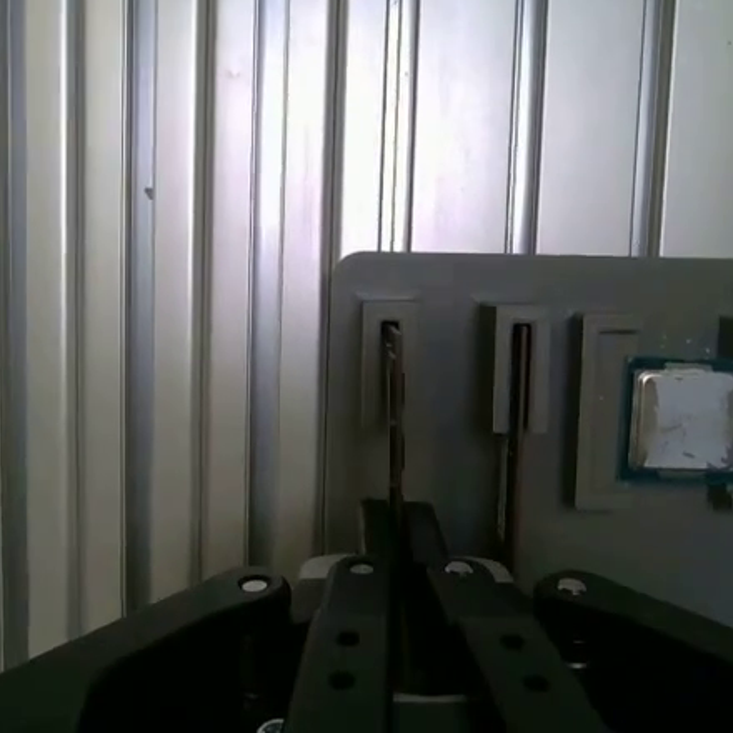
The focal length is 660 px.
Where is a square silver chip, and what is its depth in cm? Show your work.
Pixel: (685, 403)
Edge pixels: (682, 471), (689, 363)
Span in pixels = sqrt((689 - 682)**2 + (471 - 363)**2) = 108 px
Actual span ~ 3.2 cm
Depth = focal length * actual span / span in pixels = 660 * 3.2 / 108 = 19.6 cm
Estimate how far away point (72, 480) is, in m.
0.21
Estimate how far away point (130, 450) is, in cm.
20.9
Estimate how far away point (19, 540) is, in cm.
21.1
